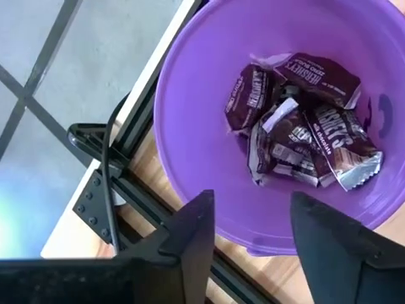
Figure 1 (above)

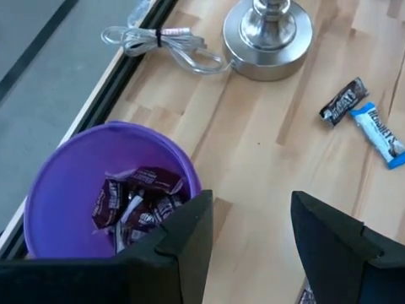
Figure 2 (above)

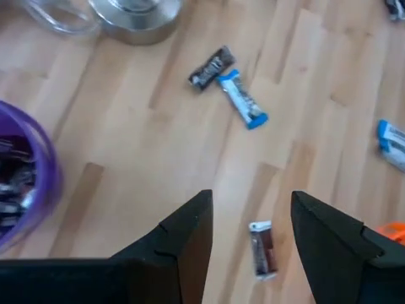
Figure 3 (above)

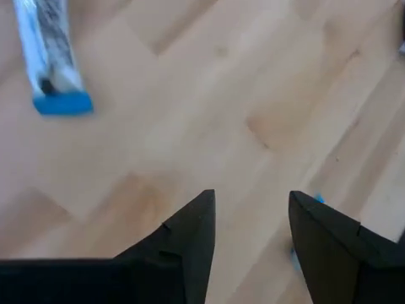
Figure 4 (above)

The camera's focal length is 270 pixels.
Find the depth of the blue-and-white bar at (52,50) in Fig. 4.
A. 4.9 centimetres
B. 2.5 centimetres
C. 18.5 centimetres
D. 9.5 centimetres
C. 18.5 centimetres
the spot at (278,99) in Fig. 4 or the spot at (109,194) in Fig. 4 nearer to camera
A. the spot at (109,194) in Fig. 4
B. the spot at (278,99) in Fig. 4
A. the spot at (109,194) in Fig. 4
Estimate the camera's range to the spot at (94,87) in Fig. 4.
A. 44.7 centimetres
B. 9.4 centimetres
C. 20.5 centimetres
C. 20.5 centimetres
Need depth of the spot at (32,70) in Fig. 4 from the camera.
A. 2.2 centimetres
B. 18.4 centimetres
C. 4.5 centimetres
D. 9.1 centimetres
B. 18.4 centimetres
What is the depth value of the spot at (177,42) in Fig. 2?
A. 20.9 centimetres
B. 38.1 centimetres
B. 38.1 centimetres
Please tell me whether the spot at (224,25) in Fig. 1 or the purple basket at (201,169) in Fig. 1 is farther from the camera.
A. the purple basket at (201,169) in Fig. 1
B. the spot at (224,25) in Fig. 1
A. the purple basket at (201,169) in Fig. 1
